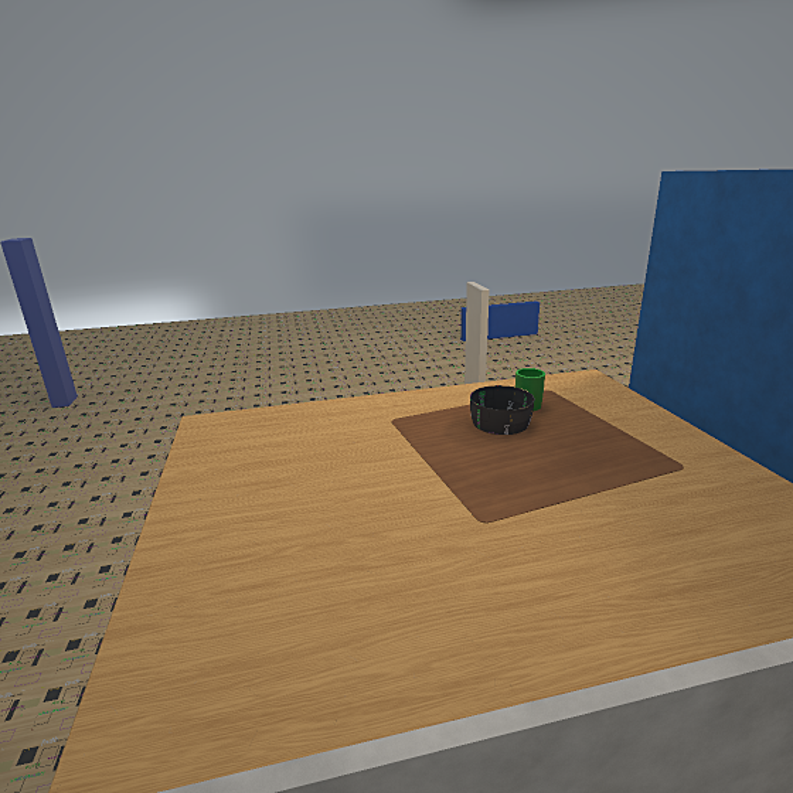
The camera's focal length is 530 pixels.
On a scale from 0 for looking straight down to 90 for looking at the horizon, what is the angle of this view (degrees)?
67 degrees.
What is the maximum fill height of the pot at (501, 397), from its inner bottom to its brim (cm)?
5.9 cm.
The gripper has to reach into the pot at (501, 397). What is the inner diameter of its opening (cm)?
13.5 cm.
